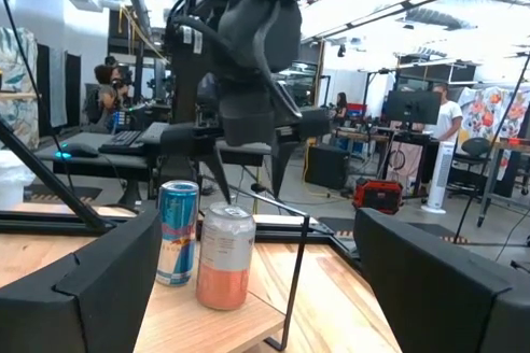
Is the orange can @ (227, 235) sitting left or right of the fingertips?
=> left
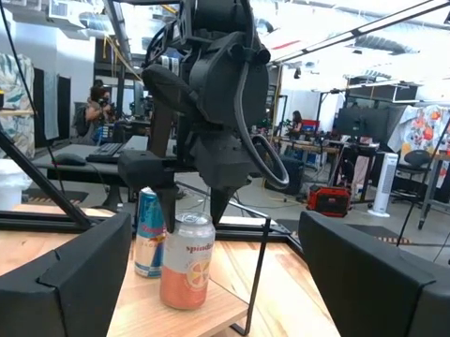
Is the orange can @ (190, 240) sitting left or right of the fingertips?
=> left
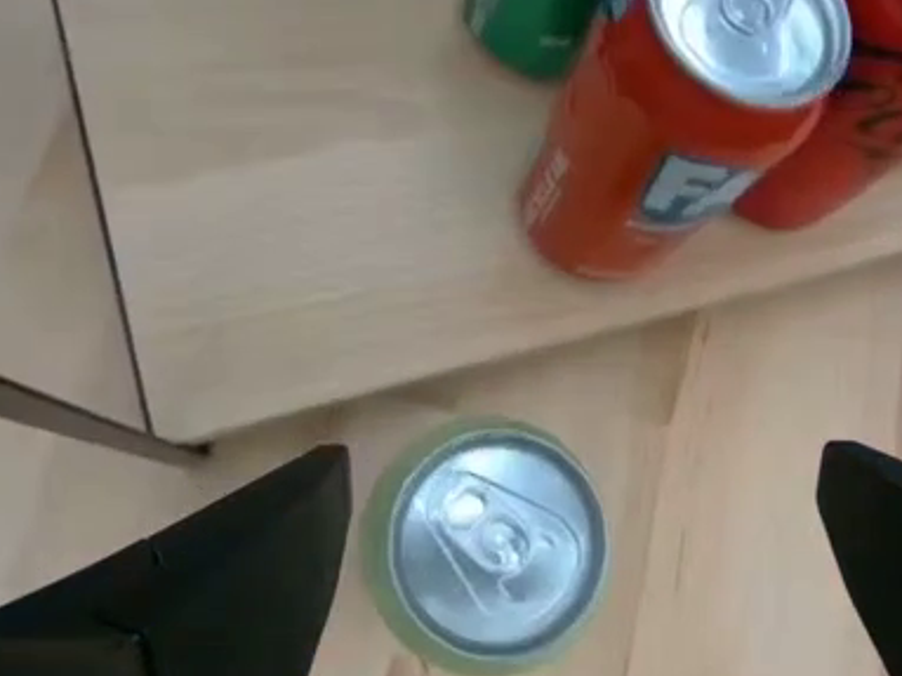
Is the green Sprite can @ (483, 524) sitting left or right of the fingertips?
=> left
